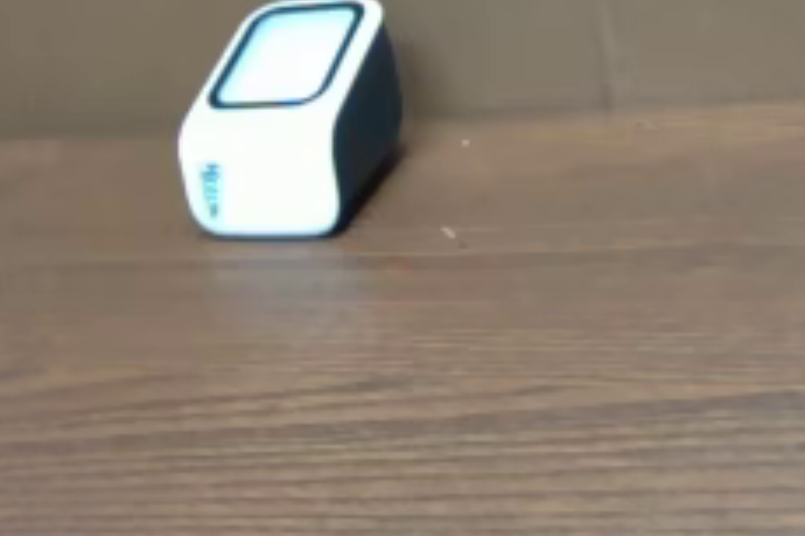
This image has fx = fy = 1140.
> What would you say the width of the small white box-shaped scanner is?
Looks like 11.3 centimeters.
> Need depth of the small white box-shaped scanner from the camera.
56.2 centimeters, roughly.
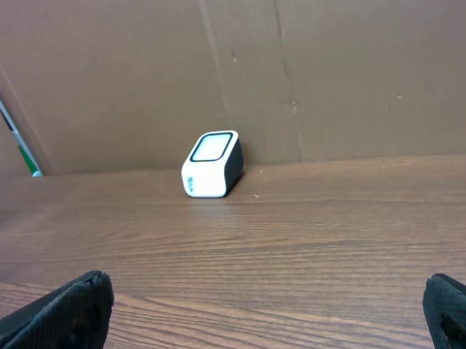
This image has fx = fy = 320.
> Need depth of the small white box-shaped scanner from the camera.
56.2 centimeters, roughly.
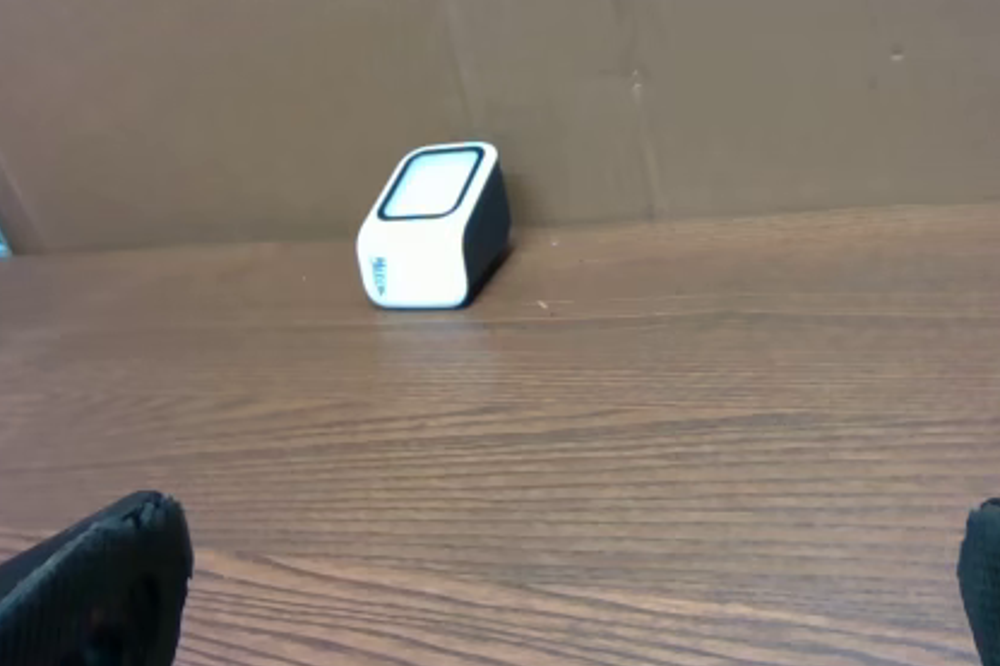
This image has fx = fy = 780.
> Need depth of the small white box-shaped scanner from the camera.
56.5 centimeters, roughly.
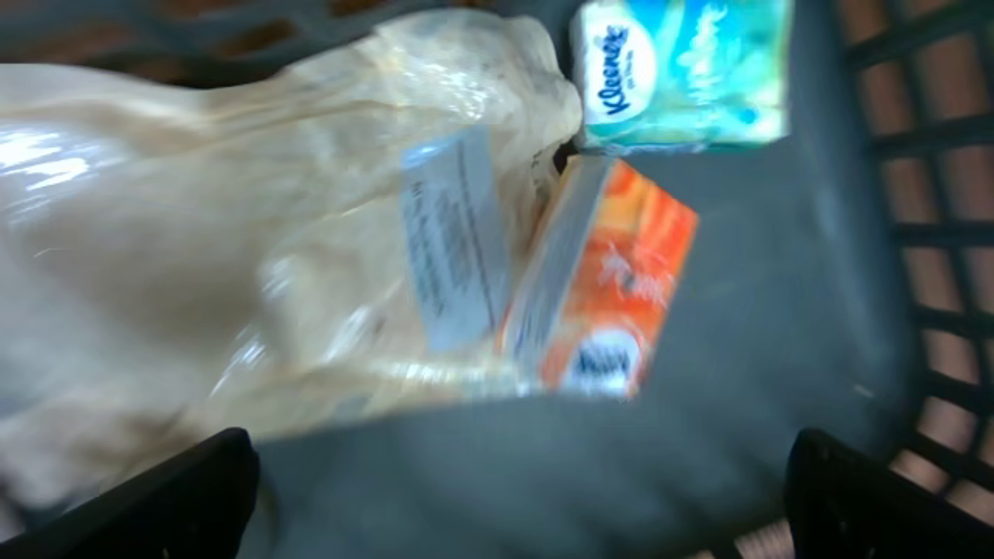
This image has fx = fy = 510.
> Need depth of the teal packet seen at column 681, row 59 from the camera.
17.9 centimeters, roughly.
